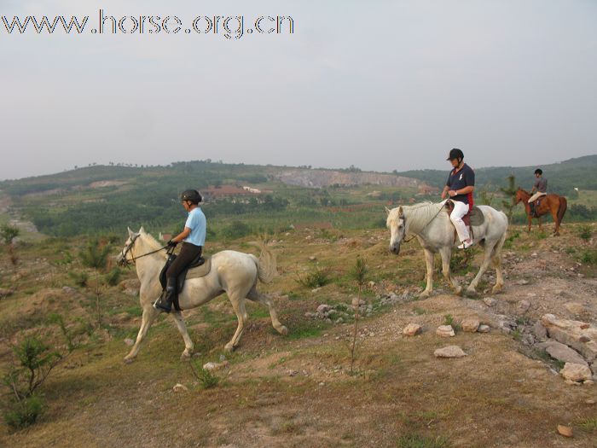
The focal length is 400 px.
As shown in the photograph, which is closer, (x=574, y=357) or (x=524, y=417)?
(x=524, y=417)

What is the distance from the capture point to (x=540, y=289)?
7.71 m

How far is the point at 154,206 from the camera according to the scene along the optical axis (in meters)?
71.4

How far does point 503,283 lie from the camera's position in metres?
8.34

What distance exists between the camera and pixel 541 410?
3.71m

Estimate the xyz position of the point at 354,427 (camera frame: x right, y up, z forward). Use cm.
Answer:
(52, -189, 376)

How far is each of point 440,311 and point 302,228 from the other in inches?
866

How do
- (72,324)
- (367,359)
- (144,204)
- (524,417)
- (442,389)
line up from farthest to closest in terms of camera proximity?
(144,204)
(72,324)
(367,359)
(442,389)
(524,417)

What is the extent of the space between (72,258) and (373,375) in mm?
16119

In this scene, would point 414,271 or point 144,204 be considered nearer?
point 414,271

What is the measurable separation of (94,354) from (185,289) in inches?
108

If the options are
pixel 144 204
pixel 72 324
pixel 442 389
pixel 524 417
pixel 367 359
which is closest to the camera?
pixel 524 417

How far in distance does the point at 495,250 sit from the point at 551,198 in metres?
8.36

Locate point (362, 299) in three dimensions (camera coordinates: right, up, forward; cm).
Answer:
(136, -162, 862)

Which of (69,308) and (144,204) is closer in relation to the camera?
(69,308)

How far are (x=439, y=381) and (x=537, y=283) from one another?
5.05 meters

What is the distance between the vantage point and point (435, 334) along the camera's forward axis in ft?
19.1

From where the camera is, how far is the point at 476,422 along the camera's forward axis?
359 cm

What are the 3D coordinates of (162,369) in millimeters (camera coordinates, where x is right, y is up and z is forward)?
(-2091, -2229, 6211)

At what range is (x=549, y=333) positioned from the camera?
5848 millimetres

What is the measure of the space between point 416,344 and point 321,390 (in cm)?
169

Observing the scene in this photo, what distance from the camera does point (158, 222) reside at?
187 feet

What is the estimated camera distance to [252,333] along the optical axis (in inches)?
272
